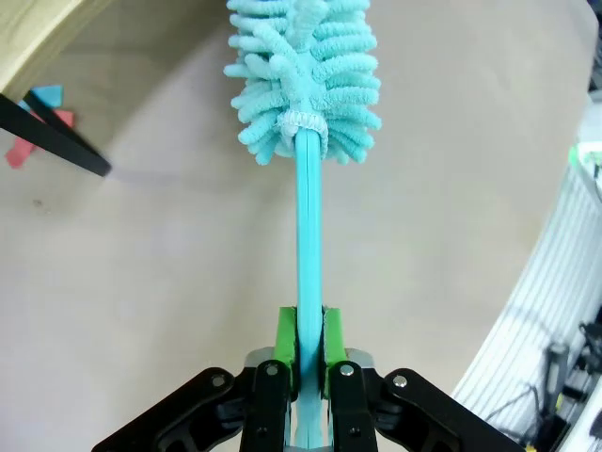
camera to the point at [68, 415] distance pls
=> Approx. 0.222 metres.
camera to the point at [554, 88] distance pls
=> Approx. 0.360 metres.
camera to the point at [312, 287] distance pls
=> Approx. 0.124 metres.
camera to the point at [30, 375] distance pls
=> Approx. 0.213 metres.
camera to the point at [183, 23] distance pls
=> Approx. 0.244 metres.
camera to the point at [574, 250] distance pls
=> Approx. 0.564 metres.
